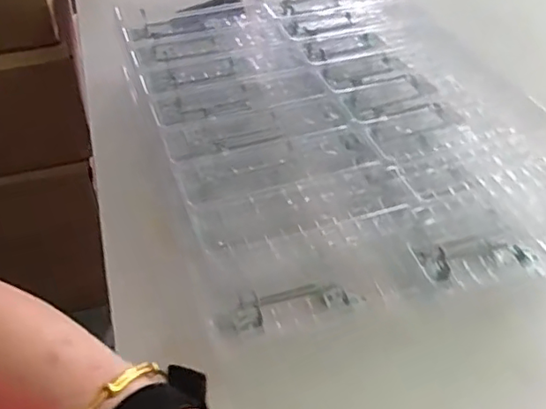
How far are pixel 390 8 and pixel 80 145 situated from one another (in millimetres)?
620

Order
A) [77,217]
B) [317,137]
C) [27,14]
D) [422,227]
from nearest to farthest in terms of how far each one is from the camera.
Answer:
1. [422,227]
2. [317,137]
3. [27,14]
4. [77,217]

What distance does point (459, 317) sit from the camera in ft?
1.550

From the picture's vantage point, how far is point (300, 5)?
70.9 cm

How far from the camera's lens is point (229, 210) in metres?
0.491

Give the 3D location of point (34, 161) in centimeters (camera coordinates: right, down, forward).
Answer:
(-42.6, -7.7, 104.7)

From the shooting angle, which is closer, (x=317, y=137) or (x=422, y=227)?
(x=422, y=227)

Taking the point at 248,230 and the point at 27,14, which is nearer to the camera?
the point at 248,230

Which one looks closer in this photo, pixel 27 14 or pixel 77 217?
pixel 27 14

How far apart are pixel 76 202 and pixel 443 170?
0.777 meters

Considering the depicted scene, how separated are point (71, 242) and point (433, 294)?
2.750 feet

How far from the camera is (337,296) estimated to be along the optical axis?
0.468 meters

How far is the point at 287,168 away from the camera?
0.540m

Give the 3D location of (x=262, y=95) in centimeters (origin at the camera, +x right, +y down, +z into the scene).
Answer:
(-1.1, -11.1, 60.4)

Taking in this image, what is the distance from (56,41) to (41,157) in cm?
22.3

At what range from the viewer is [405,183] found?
51.2 centimetres

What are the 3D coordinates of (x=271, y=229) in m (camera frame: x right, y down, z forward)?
(-0.002, 0.020, 0.504)

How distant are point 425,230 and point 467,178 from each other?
0.237ft

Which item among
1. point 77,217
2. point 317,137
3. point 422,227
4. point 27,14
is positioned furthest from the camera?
point 77,217

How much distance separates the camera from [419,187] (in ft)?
1.688

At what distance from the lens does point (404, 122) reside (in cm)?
55.6

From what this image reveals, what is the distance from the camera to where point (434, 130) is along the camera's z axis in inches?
21.92

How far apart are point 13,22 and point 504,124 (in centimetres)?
71.3
